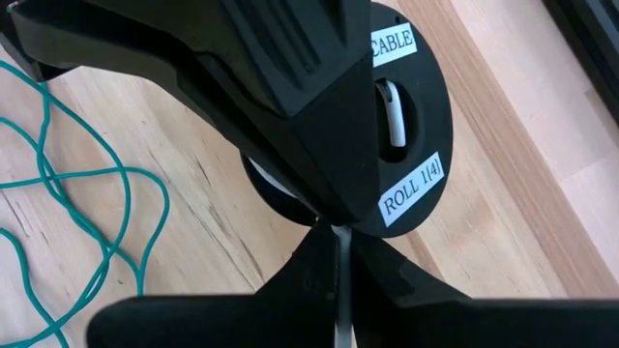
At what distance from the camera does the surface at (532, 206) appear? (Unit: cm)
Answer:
Around 18.0 centimeters.
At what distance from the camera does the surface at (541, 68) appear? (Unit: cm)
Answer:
Around 18.7 centimeters.
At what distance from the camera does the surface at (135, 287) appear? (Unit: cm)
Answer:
Around 16.5 centimeters.
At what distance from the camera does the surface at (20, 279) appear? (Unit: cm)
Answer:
Around 16.2 centimeters.
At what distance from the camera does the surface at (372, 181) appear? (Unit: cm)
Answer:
Around 7.3 centimeters.
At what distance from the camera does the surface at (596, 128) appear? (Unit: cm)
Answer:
Around 18.6 centimeters.
